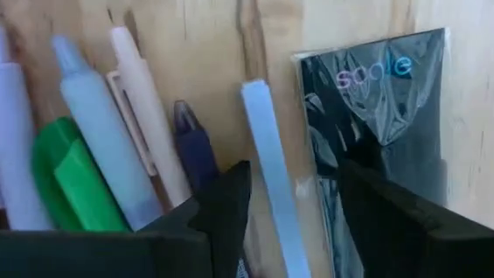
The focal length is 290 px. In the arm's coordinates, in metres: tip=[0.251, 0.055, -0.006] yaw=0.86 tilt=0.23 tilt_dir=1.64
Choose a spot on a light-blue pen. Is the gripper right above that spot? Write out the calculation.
Light-blue pen: pixel (267, 160)
Going straight down, the gripper lands at: (293, 168)
Offset right in the picture ≈ -0.011 m
Offset up in the picture ≈ 0.005 m
Picture right, in the arm's axes = (cos(yaw), sin(yaw)) = (cos(0.86), sin(0.86)) = (0.652, 0.758)
Picture up, in the arm's axes = (-sin(yaw), cos(yaw)) = (-0.758, 0.652)
Move = offset right × picture right + offset up × picture up = -0.011 × (0.652, 0.758) + 0.005 × (-0.758, 0.652) = (-0.011, -0.005) m
Target = tip + move = (0.251, 0.055) + (-0.011, -0.005) = (0.240, 0.050) m
Distance to move = √((-0.011)² + (-0.005)²) = 0.012 m
Lined up (within 0.02 m)? 0.012 < 0.02, so yes
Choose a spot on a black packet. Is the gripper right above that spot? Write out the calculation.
Black packet: pixel (379, 102)
Going straight down, the gripper lands at: (293, 168)
Offset right in the picture ≈ 0.033 m
Offset up in the picture ≈ 0.024 m
Picture right, in the arm's axes = (cos(yaw), sin(yaw)) = (cos(0.86), sin(0.86)) = (0.652, 0.758)
Picture up, in the arm's axes = (-sin(yaw), cos(yaw)) = (-0.758, 0.652)
Move = offset right × picture right + offset up × picture up = 0.033 × (0.652, 0.758) + 0.024 × (-0.758, 0.652) = (0.003, 0.041) m
Target = tip + move = (0.251, 0.055) + (0.003, 0.041) = (0.254, 0.096) m
Distance to move = √(0.003² + 0.041²) = 0.041 m
Lined up (within 0.02 m)? 0.041 ≥ 0.02, so no
